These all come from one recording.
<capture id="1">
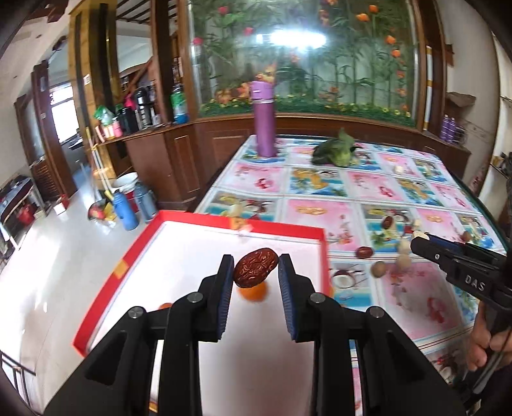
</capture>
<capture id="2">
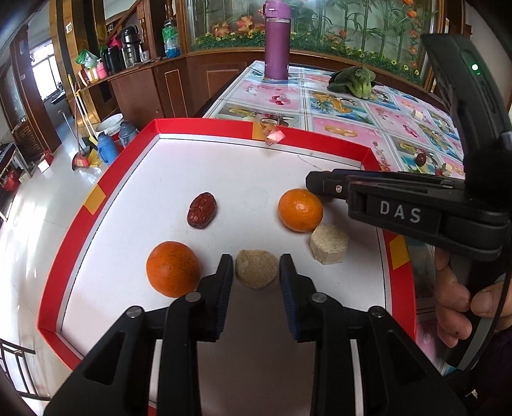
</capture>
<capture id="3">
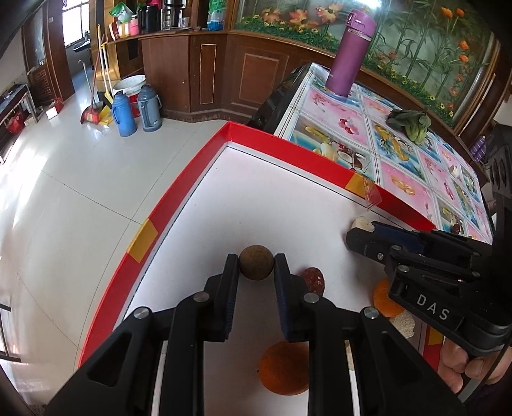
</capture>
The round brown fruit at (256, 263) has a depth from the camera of 0.11 m.
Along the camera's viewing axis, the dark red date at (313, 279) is 0.12 m out.
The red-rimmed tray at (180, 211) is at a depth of 0.14 m.
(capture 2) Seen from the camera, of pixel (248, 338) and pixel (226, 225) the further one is pixel (226, 225).
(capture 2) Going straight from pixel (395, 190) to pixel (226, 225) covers 0.12 m.
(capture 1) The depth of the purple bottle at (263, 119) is 0.51 m.
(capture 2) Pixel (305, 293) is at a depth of 0.08 m.
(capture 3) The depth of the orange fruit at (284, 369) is 0.07 m.
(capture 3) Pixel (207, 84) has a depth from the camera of 1.18 m.
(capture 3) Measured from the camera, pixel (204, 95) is 1.25 m away.
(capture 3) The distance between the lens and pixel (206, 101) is 1.30 m.
